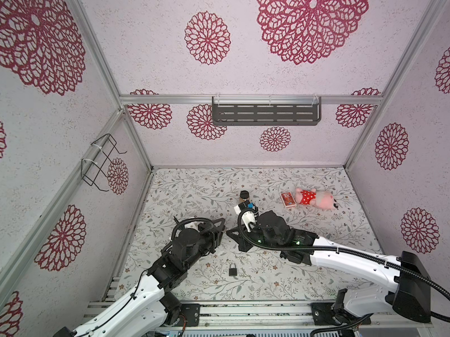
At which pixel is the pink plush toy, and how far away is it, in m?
(324, 200), 1.008 m
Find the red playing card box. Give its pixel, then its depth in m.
(287, 198), 1.070 m
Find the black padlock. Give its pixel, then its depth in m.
(232, 271), 0.850 m
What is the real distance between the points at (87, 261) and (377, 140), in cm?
136.8
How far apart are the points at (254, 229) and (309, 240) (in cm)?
16.7
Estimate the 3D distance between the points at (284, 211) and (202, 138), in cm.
57.8
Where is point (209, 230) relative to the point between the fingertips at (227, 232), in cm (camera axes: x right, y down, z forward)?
-5.1, -2.0, -6.7
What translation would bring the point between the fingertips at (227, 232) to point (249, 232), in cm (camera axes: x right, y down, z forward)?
7.3, -1.6, -7.8
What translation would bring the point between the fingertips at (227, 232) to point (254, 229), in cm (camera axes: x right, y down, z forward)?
8.6, -2.4, -7.6
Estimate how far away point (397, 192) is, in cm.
89.7
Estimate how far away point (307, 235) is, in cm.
55.5
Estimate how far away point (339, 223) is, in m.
1.002
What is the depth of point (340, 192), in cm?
112.1
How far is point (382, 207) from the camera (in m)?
0.998
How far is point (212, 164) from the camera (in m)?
1.270
